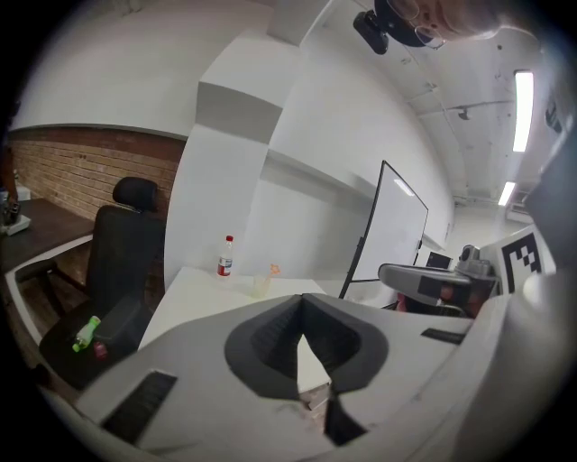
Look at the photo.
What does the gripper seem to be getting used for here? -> It seems to be held near a white table with a bottle on it, perhaps to pick something up or move it.
Depth reading at the spot seen at (273,270) in centimeters? Round it. Leave out the unit. -> 47
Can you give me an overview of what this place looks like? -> It's a bright indoor workspace with white walls, a section of exposed brick and long ceiling lights. A white table holds a bottle with a red cap, with a black office chair to the left and a large whiteboard to the right. The dark jaws of a gripper are in the foreground.
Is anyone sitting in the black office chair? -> No, nobody is sitting in it.
